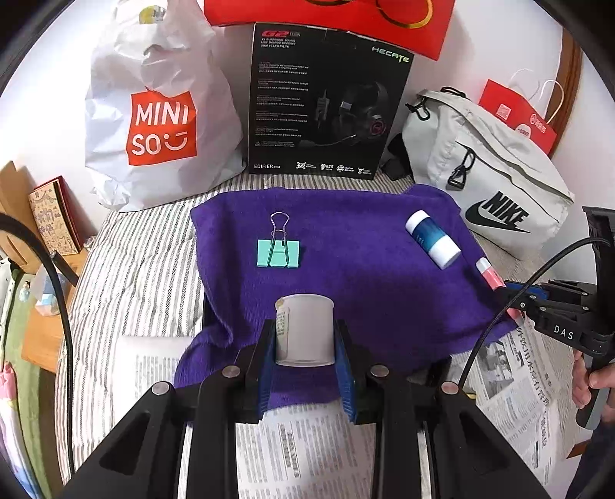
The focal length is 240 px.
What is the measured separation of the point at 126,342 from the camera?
0.167 meters

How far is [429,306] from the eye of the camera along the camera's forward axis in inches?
9.09

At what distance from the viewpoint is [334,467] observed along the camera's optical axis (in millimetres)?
135

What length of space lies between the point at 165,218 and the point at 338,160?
269 mm

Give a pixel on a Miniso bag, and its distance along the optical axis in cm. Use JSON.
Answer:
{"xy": [154, 115], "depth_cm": 16.8}

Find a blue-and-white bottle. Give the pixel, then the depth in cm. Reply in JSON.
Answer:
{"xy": [432, 238], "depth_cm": 25.7}

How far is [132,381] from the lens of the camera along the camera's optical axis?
0.487 feet

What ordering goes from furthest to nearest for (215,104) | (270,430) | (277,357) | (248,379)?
(215,104)
(270,430)
(277,357)
(248,379)

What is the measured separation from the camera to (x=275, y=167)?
339mm

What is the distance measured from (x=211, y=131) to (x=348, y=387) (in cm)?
27.5

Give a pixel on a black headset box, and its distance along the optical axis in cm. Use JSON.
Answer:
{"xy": [327, 104], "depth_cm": 26.1}

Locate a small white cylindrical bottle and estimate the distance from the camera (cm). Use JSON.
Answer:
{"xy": [305, 328], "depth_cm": 10.0}

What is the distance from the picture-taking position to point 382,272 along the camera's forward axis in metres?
0.251

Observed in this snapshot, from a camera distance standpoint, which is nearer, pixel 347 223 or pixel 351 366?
pixel 351 366

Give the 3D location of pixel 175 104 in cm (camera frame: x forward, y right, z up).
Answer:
(16.3, -12.4, 15.7)

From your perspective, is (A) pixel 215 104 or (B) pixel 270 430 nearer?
(B) pixel 270 430

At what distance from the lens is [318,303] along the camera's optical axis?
0.108 m

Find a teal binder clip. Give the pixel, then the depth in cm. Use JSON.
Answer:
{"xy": [278, 251], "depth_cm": 23.4}

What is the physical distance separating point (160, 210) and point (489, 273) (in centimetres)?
41.2

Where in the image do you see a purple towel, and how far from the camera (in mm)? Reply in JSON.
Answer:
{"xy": [358, 269], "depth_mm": 250}

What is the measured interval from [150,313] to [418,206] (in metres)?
0.357

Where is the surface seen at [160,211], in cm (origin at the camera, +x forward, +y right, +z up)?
(27.7, -19.9, 7.6)

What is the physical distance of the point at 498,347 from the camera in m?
0.208
